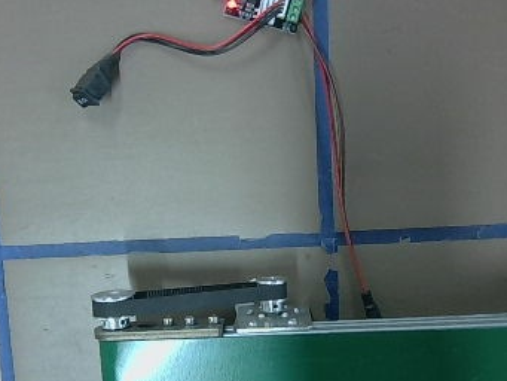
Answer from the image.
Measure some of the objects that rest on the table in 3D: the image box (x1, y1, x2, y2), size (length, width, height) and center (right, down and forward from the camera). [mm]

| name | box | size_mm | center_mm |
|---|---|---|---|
| black power connector | [71, 54, 120, 107] | [40, 19, 24] | [-103, -73, 471] |

